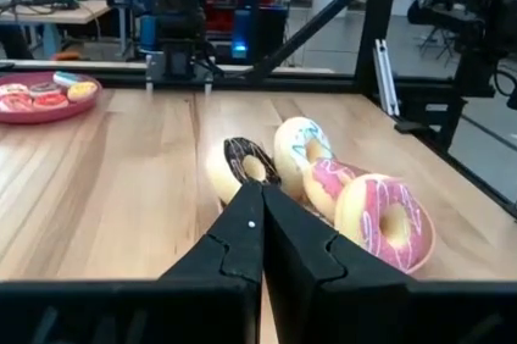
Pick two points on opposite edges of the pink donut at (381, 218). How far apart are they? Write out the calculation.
True size: about 8.0 cm
Opposite edges: (344, 188), (428, 247)
Size in the image = sqrt((428 - 344)^2 + (247 - 188)^2) = 103 px
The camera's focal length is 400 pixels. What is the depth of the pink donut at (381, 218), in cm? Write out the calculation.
Distance from the camera = focal length * true size / size in the image = 400 * 8.0 / 103 = 31.1 cm
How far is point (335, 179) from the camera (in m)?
0.346
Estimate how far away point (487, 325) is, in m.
0.035
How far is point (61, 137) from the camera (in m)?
0.534
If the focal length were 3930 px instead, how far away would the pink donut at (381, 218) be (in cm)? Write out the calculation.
Distance from the camera = focal length * true size / size in the image = 3930 * 8.0 / 103 = 305.2 cm
